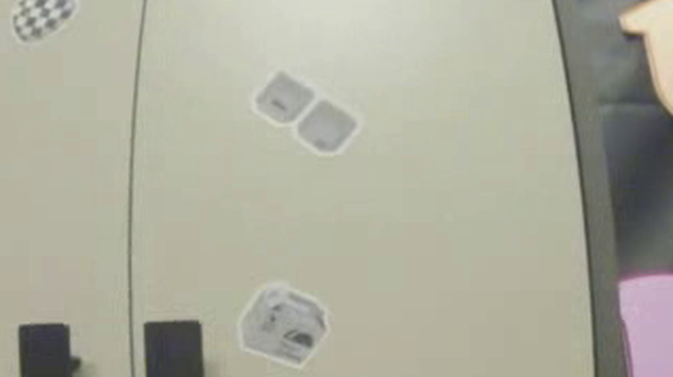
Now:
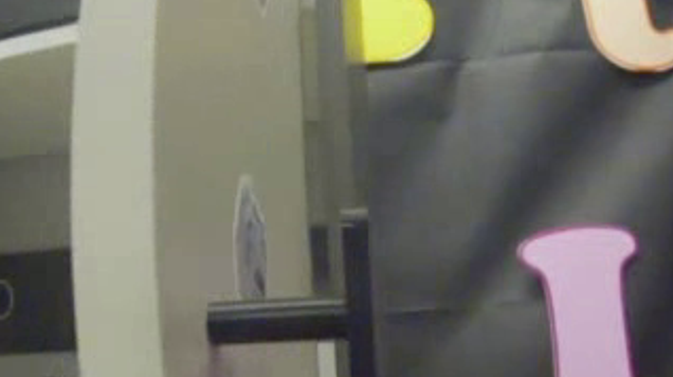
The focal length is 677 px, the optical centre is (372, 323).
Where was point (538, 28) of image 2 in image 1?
[609, 82]
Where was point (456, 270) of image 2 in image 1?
hidden
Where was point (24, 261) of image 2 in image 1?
hidden
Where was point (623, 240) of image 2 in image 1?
out of view
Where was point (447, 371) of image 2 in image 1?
out of view
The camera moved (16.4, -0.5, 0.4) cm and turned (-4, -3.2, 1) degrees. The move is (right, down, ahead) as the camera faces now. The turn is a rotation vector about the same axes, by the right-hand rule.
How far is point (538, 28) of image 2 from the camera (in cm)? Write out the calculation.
Match in image 1: (609, 82)
Lens distortion: too large to triangulate
Depth by eye: about 88.5 cm
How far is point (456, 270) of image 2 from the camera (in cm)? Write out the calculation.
Match in image 1: hidden, so can't triangulate
Depth by eye: about 90.0 cm
